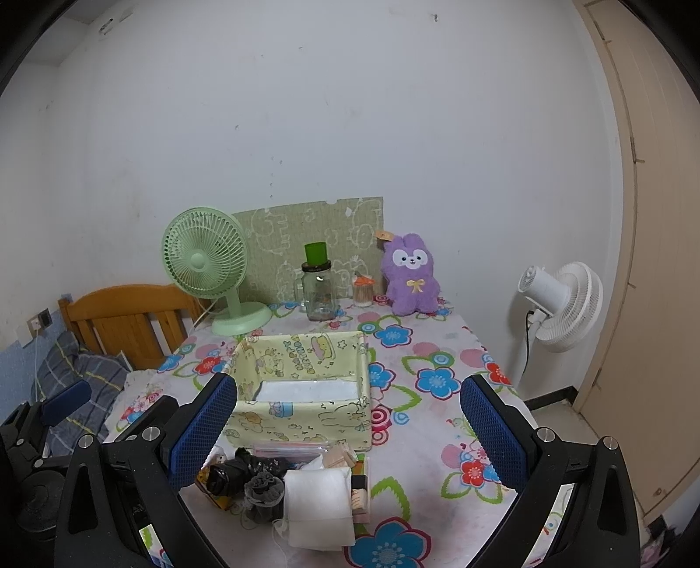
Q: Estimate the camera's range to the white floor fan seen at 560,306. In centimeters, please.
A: 60.1
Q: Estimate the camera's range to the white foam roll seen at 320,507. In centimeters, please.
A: 20.1
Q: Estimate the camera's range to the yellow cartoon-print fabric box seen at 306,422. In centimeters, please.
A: 28.0
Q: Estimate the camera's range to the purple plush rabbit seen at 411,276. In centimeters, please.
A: 64.3
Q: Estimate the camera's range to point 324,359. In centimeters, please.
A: 41.6
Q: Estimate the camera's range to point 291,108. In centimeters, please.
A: 58.3
